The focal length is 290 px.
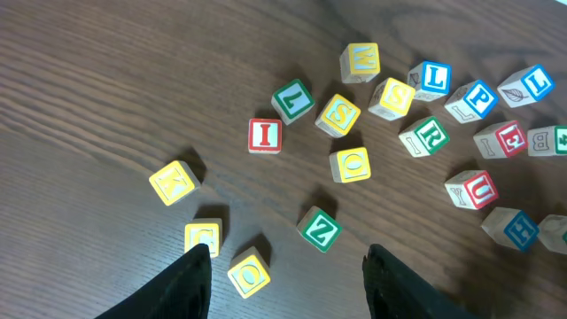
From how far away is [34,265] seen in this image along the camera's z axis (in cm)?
26.7

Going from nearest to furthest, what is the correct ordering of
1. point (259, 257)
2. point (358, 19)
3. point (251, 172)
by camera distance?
point (259, 257), point (251, 172), point (358, 19)

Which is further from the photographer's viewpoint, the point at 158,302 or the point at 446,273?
the point at 446,273

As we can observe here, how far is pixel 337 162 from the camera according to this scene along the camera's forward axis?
0.273 m

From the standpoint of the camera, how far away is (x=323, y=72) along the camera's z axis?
306mm

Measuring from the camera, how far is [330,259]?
0.973 ft

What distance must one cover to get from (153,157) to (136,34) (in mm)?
126

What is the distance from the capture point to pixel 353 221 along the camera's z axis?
0.987 ft

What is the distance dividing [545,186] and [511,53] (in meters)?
0.158

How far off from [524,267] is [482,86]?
20.8 cm

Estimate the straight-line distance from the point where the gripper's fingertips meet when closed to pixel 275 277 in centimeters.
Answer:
21.3

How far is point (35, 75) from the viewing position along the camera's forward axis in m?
0.276

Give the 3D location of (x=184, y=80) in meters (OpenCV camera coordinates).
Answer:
(-0.102, -0.080, 0.291)

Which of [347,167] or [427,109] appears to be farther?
[427,109]

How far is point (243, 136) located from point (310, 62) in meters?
0.106

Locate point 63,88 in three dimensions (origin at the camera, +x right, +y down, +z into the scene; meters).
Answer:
(-0.217, -0.070, 0.278)

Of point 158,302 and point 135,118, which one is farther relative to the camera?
point 135,118

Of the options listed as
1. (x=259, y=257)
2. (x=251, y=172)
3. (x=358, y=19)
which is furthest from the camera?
(x=358, y=19)

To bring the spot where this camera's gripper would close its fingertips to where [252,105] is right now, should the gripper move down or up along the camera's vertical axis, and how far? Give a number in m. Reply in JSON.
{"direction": "up", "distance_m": 0.090}

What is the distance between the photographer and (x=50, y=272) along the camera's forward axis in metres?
0.268

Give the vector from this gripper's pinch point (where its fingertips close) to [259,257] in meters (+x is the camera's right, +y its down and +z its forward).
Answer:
(-0.024, 0.059, 0.176)

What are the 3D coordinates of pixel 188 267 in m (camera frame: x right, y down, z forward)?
(-0.026, 0.029, 0.077)

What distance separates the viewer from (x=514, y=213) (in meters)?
0.292

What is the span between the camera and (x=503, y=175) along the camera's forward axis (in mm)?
321

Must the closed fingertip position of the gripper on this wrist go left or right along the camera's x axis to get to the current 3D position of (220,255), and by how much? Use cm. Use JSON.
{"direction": "left", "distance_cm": 6.4}

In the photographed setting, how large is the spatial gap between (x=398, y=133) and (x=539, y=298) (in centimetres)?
24.4

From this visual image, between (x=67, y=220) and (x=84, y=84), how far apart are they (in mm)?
132
